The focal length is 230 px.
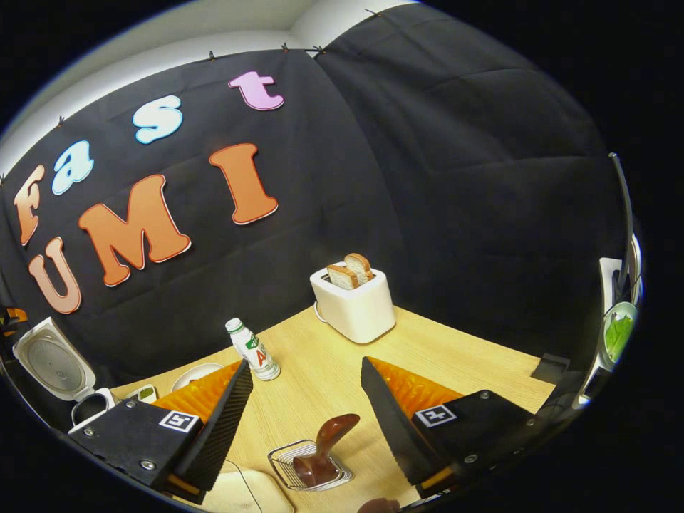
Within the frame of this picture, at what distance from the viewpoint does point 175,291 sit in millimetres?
589

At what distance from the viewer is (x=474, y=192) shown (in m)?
0.67

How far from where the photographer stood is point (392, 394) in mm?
97

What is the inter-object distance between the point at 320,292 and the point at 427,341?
28.7 cm

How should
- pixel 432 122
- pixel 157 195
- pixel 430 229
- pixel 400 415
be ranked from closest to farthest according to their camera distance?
pixel 400 415 → pixel 157 195 → pixel 432 122 → pixel 430 229

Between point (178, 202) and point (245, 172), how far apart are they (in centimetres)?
25.3

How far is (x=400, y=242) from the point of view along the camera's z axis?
1.04m

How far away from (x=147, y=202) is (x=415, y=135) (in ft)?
3.20

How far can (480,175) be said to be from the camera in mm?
628

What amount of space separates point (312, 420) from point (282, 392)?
121mm

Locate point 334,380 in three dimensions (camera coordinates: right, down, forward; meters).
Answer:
(-0.005, 0.290, 0.411)

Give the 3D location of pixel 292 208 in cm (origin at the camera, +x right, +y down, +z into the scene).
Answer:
(-17.0, -19.3, 77.5)

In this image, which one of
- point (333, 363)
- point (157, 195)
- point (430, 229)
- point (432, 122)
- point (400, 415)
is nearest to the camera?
point (400, 415)

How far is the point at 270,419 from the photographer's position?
12.79 inches

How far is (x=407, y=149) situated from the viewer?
2.537ft

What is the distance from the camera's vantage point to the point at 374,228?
0.97m

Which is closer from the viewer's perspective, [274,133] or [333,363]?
[333,363]

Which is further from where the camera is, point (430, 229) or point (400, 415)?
point (430, 229)

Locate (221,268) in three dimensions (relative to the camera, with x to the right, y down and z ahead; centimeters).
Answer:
(-38.8, 4.3, 66.9)

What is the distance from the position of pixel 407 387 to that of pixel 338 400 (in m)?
0.34

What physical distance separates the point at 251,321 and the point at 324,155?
761 millimetres

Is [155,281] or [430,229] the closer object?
[155,281]

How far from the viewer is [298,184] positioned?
774 mm
